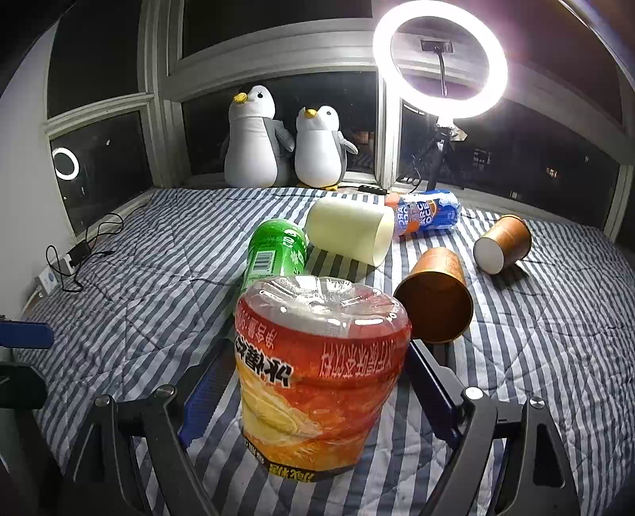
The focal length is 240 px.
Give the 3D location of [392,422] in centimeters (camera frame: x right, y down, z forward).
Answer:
(5.4, 10.8, 15.1)

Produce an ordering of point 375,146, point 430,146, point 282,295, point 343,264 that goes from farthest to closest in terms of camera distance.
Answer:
point 375,146 > point 430,146 > point 343,264 > point 282,295

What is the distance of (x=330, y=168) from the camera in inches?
21.22

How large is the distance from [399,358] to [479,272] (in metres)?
0.272

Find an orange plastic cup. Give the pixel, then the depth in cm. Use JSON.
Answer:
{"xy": [318, 381], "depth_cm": 7.8}

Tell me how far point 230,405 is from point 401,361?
141 millimetres

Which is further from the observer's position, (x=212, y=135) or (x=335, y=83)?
(x=212, y=135)

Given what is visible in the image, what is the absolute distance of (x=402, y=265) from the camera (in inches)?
12.00

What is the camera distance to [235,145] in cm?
52.6

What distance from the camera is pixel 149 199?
653 millimetres

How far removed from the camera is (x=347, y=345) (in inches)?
3.17

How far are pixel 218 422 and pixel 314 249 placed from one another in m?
0.250

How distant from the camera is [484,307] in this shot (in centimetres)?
23.5

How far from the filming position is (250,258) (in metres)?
0.233

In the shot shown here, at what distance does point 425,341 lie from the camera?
0.207 meters

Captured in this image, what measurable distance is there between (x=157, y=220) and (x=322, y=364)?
0.564 meters

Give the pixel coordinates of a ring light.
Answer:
[441, 64]

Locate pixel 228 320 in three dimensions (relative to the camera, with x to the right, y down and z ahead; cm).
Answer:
(-9.2, 4.6, 23.8)

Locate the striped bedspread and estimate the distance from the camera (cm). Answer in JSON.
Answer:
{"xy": [159, 258], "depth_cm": 34.3}

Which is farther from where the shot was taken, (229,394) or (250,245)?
(250,245)
